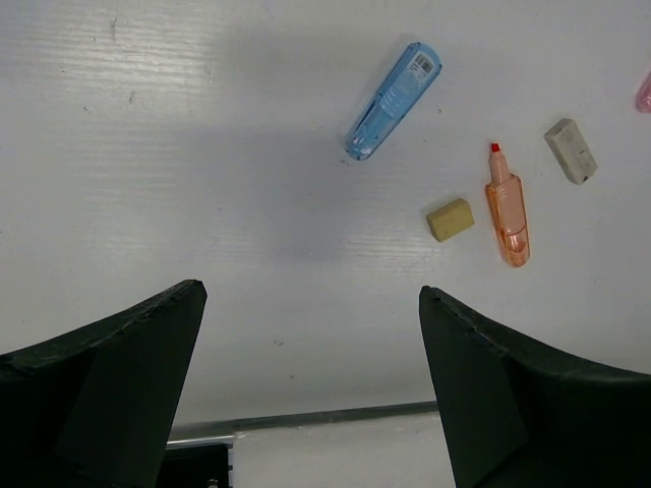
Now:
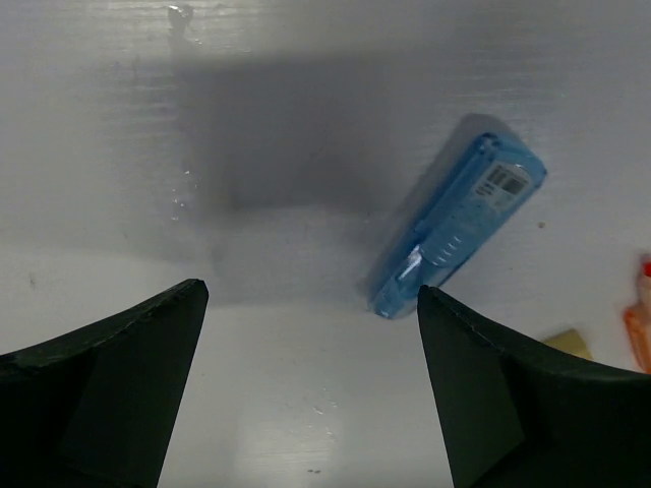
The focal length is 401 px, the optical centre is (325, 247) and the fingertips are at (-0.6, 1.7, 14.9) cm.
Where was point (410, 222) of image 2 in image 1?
[372, 95]
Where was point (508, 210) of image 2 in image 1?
[424, 84]
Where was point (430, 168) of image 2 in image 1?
[380, 68]
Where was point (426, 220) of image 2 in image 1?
[383, 87]
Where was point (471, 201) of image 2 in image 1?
[407, 73]
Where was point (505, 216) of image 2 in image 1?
[422, 88]
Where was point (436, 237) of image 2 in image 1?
[388, 95]
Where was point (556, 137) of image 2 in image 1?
[449, 49]
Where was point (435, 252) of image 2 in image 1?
[388, 105]
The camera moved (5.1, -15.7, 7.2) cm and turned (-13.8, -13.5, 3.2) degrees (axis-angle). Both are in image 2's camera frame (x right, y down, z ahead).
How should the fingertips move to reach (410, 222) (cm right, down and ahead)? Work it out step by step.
Match in image 1: (372, 95)
Lens distortion: small
Corrected for the turn = (372, 95) rotated by (13.8, 13.5, -3.2) degrees = (473, -50)
Disparity in y = -50 - 222 = -272 px
Pixels from centre = -50 - 247 = -297 px
Depth = (focal length * move down - pixels from centre * move ahead) / disparity = (401 * (-15.7) - (-297) * 7.2) / (-272) = (-6295.7 - (-2138.4)) / (-272) = -4157.3 / (-272) = 15.3 cm
Right of the camera = (x - centre x) * depth / focal length = (410 - 325) * 15.3 / 401 = 3.2 cm
Down from the camera = (y - centre y) * depth / focal length = (222 - 247) * 15.3 / 401 = -1.0 cm
From the fingertips = (right, down, depth) - fingertips = (3.2, -1.0, 15.3) - (-0.6, 1.7, 14.9) = (3.8, -2.7, 0.4) cm
If I closed now, would that point be between the fingertips? no
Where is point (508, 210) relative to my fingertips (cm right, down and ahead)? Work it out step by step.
Match in image 1: (424, 84)
Lens distortion: small
Corrected for the turn = (424, 84) rotated by (13.8, 13.5, -3.2) degrees = (543, -79)
Disparity in y = -79 - 210 = -289 px
Pixels from centre = -79 - 247 = -326 px
Depth = (focal length * move down - pixels from centre * move ahead) / disparity = (401 * (-15.7) - (-326) * 7.2) / (-289) = (-6295.7 - (-2347.2)) / (-289) = -3948.5 / (-289) = 13.7 cm
Right of the camera = (x - centre x) * depth / focal length = (508 - 325) * 13.7 / 401 = 6.3 cm
Down from the camera = (y - centre y) * depth / focal length = (210 - 247) * 13.7 / 401 = -1.3 cm
From the fingertips = (right, down, depth) - fingertips = (6.3, -1.3, 13.7) - (-0.6, 1.7, 14.9) = (6.9, -3.0, -1.2) cm
If I closed now, would that point be between the fingertips? no
